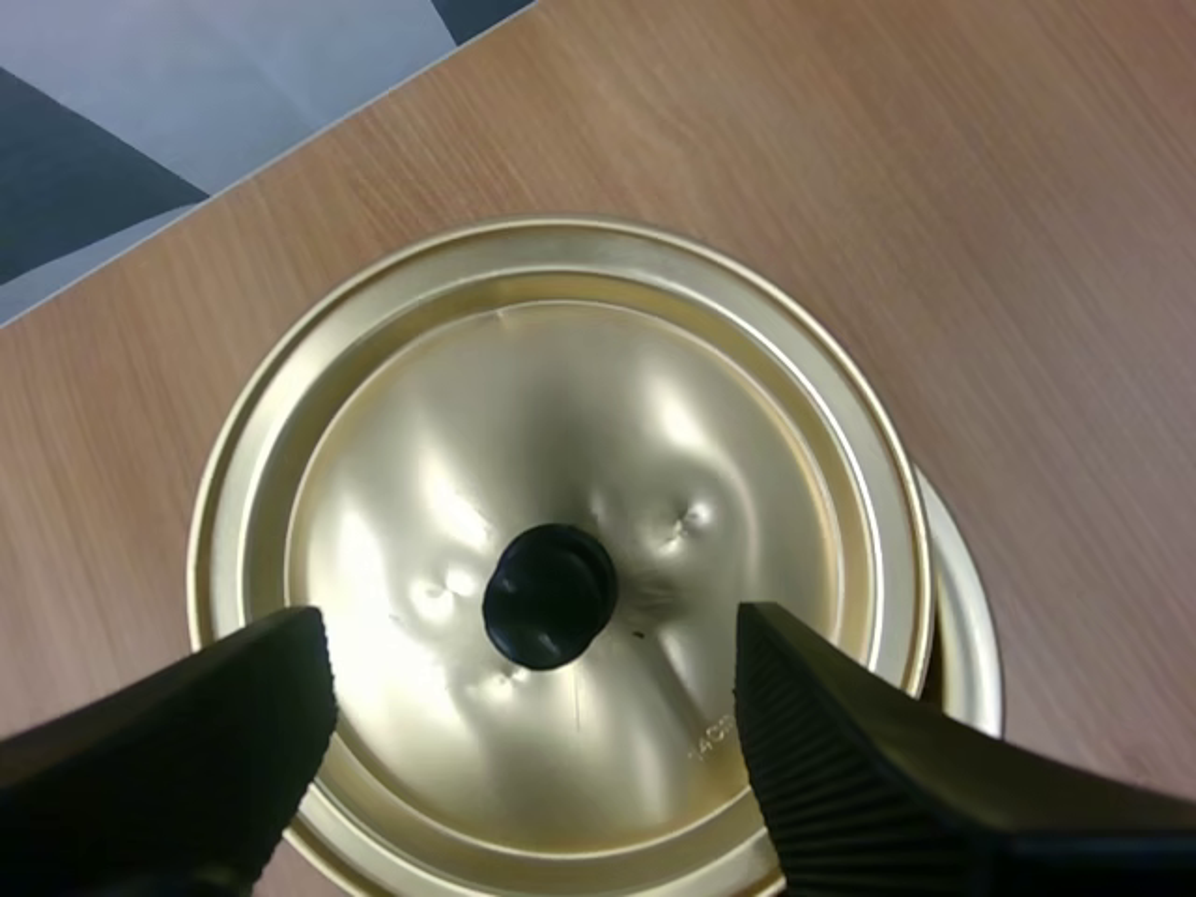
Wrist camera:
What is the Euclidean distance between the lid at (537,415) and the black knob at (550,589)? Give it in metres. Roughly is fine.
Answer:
The distance is about 0.05 m.
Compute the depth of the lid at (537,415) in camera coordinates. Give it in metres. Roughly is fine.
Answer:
I'd say 0.18 m.
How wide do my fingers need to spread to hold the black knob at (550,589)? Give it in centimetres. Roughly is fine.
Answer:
Just about 3 cm.
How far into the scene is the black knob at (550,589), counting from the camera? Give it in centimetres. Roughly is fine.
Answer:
Its depth is about 15 cm.
